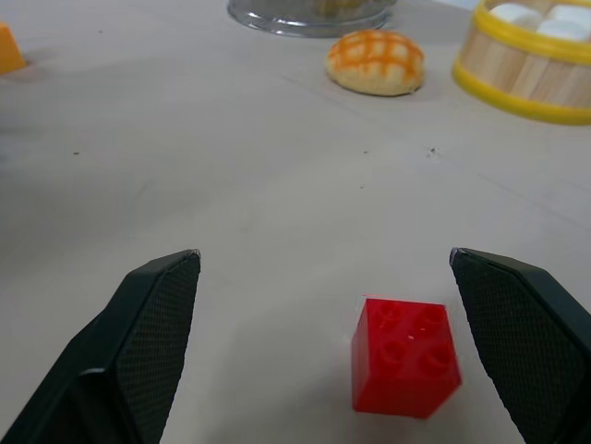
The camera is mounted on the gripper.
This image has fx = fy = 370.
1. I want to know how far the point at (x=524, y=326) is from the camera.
7.1 cm
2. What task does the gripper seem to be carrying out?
It seems to be getting ready to pick up the red block between its fingers.
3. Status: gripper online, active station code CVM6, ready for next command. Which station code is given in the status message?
The active station code is CVM6.
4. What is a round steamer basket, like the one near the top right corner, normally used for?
Steaming food such as buns or dumplings.
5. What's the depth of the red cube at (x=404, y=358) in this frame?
11.9 cm
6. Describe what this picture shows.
Two black gripper fingers are open around a red toy block on a pale tabletop, with a toy bun, a steamer basket holding white items and a clear container in the background.
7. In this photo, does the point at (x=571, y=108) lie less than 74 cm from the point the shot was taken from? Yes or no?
Yes
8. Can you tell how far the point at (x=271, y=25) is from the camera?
45.8 cm
